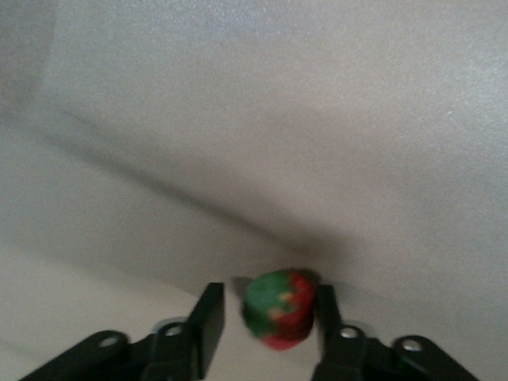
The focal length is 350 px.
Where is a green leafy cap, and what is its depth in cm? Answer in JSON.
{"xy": [279, 310], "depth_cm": 14.2}
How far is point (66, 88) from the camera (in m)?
0.150
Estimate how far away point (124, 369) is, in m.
0.104
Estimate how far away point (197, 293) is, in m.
0.173
